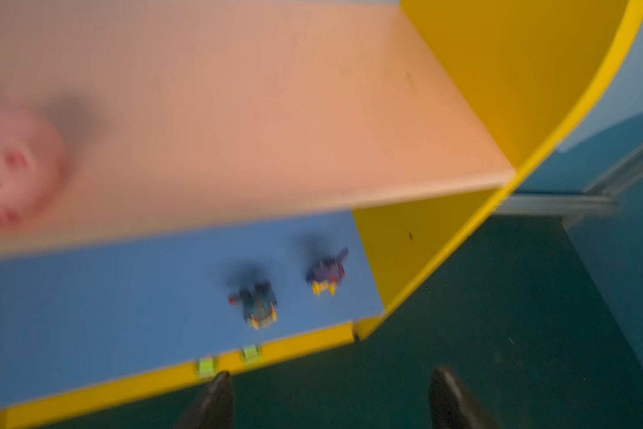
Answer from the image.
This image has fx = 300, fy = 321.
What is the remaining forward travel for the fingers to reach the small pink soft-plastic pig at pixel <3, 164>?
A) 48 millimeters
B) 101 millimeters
A)
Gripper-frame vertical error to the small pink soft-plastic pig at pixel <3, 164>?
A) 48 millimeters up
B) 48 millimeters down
A)
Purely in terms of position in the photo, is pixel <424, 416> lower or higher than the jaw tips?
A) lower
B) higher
A)
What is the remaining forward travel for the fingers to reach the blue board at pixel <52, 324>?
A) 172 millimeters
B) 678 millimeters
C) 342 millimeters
A)
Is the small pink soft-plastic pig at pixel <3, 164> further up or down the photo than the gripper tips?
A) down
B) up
B)
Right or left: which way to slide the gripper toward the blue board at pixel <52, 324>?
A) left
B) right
A)
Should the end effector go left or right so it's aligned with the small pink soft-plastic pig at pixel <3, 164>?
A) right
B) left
B)
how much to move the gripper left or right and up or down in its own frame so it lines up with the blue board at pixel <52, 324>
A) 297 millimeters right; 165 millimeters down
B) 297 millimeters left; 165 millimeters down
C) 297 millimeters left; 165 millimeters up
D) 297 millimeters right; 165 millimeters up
B)
